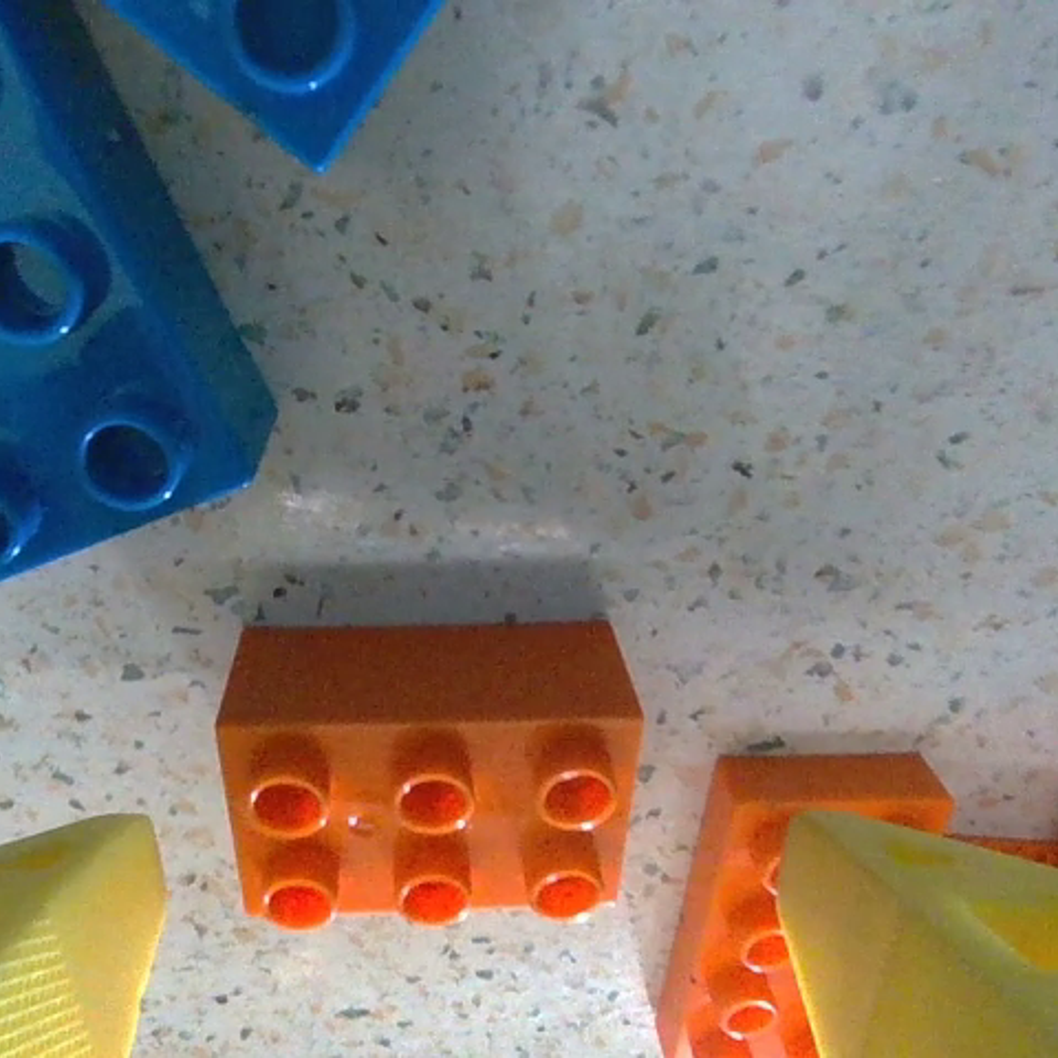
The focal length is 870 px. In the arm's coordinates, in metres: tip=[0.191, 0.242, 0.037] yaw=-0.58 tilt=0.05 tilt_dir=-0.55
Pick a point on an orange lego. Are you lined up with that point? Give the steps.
Orange lego: pixel (428, 772)
Going straight down, the gripper lands at: (467, 821)
Offset right in the image ≈ -0.004 m
Offset up in the image ≈ 0.008 m
Image right, in the arm's axes = (cos(yaw), sin(yaw)) = (cos(-0.58), sin(-0.58)) = (0.836, -0.548)
Image up, in the arm's axes = (-sin(yaw), cos(yaw)) = (0.548, 0.836)
Move = offset right * image right + offset up * image up = -0.004 * (0.836, -0.548) + 0.008 * (0.548, 0.836) = (0.001, 0.009) m
Goal = tip + move = (0.191, 0.242) + (0.001, 0.009) = (0.192, 0.251) m
Distance to move = sqrt(0.001^2 + 0.009^2) = 0.009 m
Lined up (within 0.02 m)? 0.009 < 0.02, so yes
